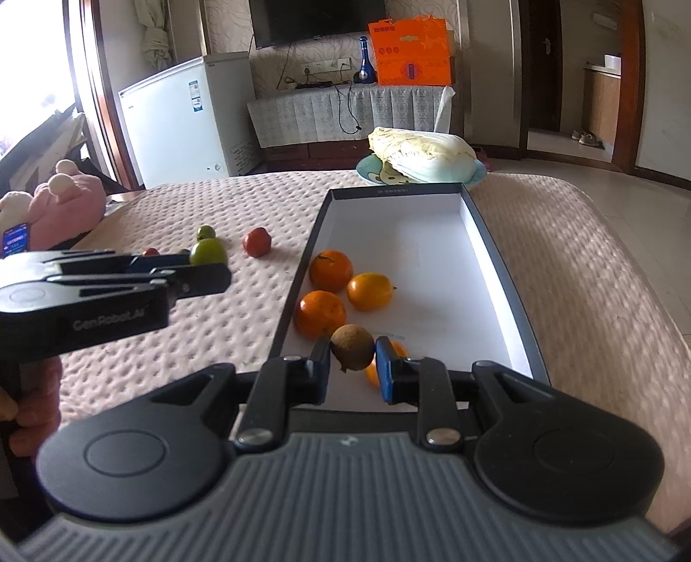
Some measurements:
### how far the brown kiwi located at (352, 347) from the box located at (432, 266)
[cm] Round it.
21 cm

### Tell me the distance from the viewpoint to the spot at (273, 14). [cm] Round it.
165 cm

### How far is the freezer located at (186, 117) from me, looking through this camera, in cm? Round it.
165 cm

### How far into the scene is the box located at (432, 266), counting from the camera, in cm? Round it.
32 cm

